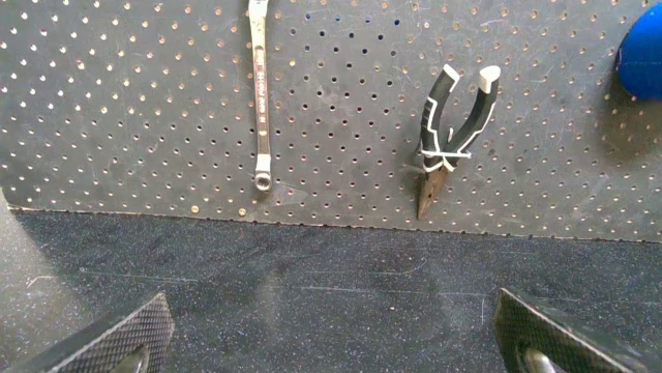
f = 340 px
**Find the distance between the surface at column 650, row 206 and the camera.
Options: 358 millimeters | 771 millimeters**
358 millimeters

**Estimate how far from the lens the surface at column 87, row 253 is.
Options: 321 millimeters | 702 millimeters**
321 millimeters

**How far is the surface at column 654, row 175 from where the picture was taken?
Options: 343 millimeters | 669 millimeters | 1307 millimeters**
343 millimeters

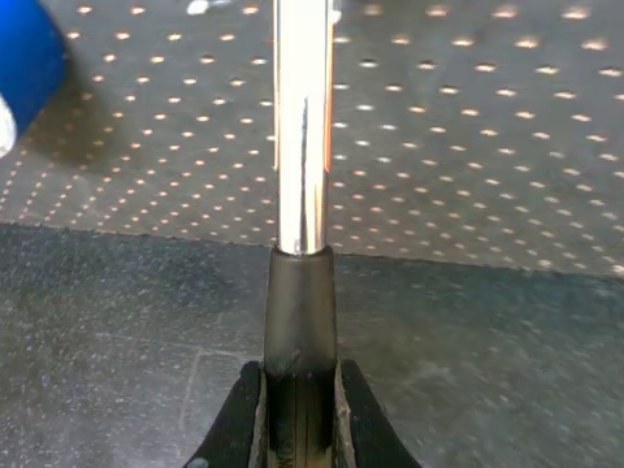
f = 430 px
**Find the distance between the surface at column 185, row 345 and the camera.
Options: 338 millimeters | 1313 millimeters | 666 millimeters | 172 millimeters**
338 millimeters

**Estimate how far from the lens the surface at column 191, row 37 is.
Options: 384 millimeters | 215 millimeters**
215 millimeters

**How far is the surface at column 329, row 336 from where the picture was taken?
Options: 83 millimeters | 166 millimeters | 41 millimeters**
83 millimeters

